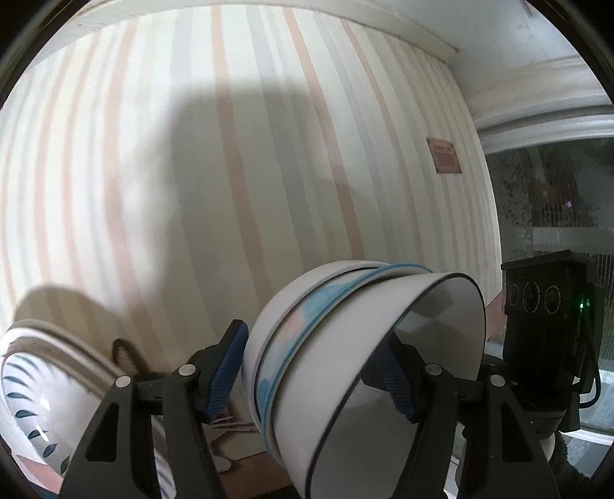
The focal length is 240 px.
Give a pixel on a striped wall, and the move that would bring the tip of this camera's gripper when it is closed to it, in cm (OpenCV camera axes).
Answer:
[230, 184], offset (-5.2, -8.6, 1.7)

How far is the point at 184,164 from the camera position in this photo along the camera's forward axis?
13.3cm

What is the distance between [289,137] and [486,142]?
45.4 centimetres

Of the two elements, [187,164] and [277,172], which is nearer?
[187,164]

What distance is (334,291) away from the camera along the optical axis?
0.300 feet

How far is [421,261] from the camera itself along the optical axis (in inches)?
8.86

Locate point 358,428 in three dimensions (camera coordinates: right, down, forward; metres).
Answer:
(0.033, 0.109, 0.121)

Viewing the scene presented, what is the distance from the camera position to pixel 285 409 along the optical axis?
6.8 centimetres

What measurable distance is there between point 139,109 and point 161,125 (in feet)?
0.090

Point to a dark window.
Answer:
[552, 199]

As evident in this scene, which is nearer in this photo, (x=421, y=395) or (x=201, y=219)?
(x=421, y=395)

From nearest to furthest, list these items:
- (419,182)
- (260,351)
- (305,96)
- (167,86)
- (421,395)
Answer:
(421,395) → (260,351) → (167,86) → (305,96) → (419,182)

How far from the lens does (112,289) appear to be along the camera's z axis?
11.6cm

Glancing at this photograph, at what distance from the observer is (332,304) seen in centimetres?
8.6

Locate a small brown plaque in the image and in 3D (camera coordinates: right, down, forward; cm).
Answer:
[444, 155], at (17.5, -13.4, 24.2)

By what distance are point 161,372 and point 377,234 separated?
20.8 centimetres

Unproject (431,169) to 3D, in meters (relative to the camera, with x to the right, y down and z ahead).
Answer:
(0.144, -0.105, 0.230)

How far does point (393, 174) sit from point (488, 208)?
0.233 meters

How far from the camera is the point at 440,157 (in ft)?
0.779

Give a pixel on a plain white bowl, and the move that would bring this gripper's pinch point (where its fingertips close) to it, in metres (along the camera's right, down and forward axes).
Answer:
[339, 358], offset (0.010, -0.005, -0.063)

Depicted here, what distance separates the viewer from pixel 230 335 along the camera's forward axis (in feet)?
0.327
